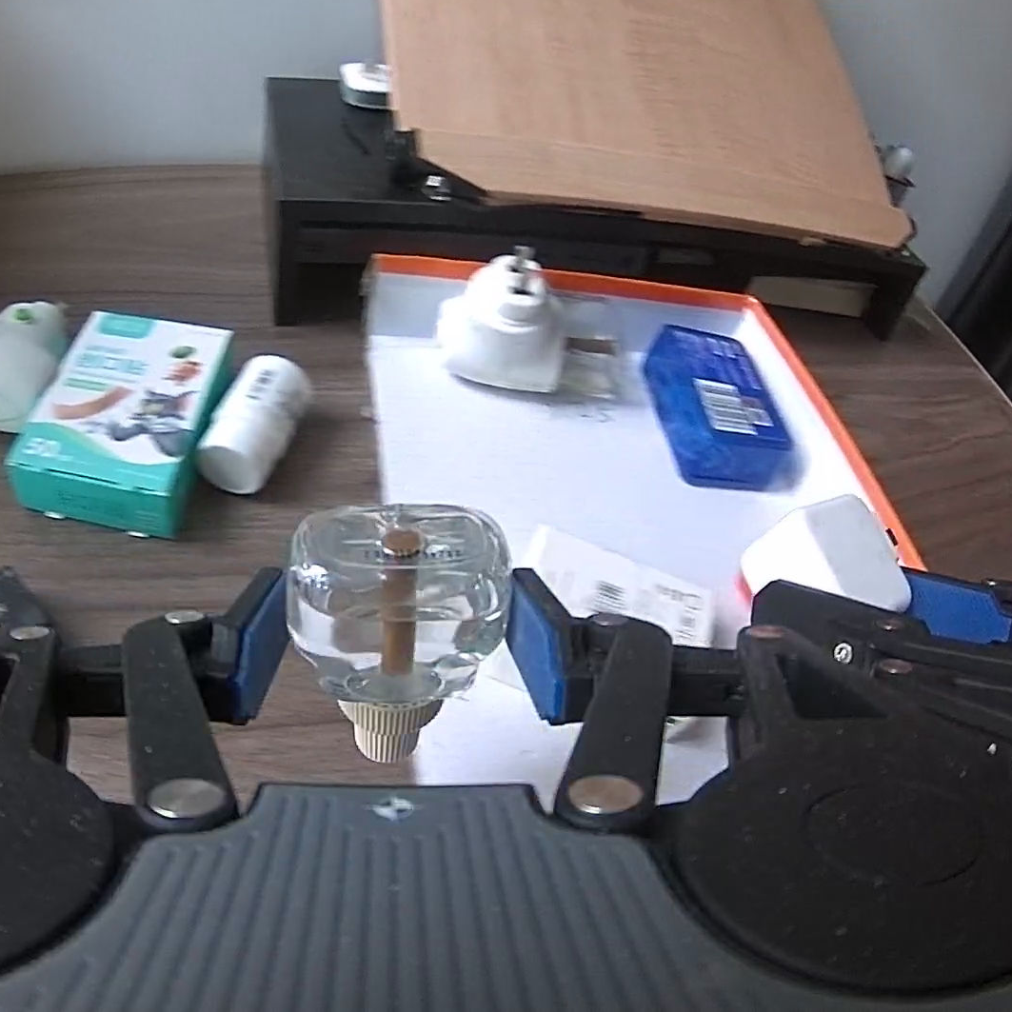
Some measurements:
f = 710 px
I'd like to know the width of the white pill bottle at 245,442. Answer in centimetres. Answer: 3.2 cm.
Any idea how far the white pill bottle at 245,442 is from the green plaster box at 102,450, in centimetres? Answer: 5.6 cm.
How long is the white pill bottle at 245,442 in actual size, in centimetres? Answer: 6.1 cm.
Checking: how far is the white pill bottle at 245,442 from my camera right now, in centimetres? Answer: 27.3 cm.
